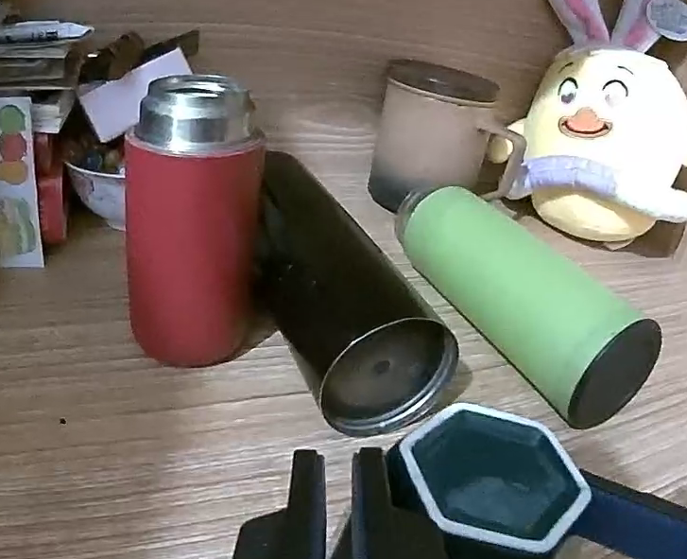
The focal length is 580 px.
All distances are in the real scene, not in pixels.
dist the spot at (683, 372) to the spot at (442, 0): 35.3 cm
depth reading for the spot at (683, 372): 33.6 cm
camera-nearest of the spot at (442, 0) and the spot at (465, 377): The spot at (465, 377)
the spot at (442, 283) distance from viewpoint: 33.9 cm
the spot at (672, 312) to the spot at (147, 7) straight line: 46.1 cm
